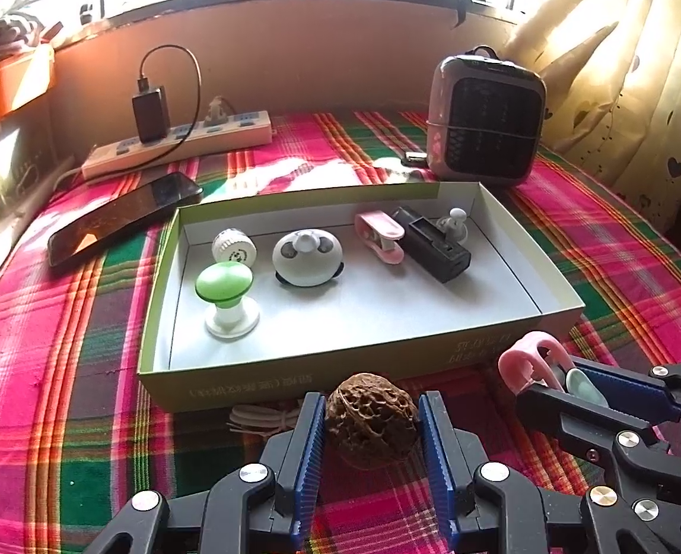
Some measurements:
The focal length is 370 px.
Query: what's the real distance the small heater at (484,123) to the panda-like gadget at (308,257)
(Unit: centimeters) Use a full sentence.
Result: The segment joining the small heater at (484,123) and the panda-like gadget at (308,257) has a length of 22.1 cm.
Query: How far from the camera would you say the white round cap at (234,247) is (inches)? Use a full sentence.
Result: The depth of the white round cap at (234,247) is 9.0 in.
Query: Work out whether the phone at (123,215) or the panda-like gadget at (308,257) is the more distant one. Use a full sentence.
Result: Measured from the camera, the farther of the phone at (123,215) and the panda-like gadget at (308,257) is the phone.
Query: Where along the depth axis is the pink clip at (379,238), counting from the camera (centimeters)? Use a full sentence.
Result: The distance from the camera to the pink clip at (379,238) is 25.2 cm.
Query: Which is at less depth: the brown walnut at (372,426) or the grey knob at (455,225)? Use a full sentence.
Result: Looking at the brown walnut at (372,426) and the grey knob at (455,225), the camera sits closer to the brown walnut.
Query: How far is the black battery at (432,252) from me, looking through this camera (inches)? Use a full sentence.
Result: The distance between the lens and the black battery at (432,252) is 9.4 in.
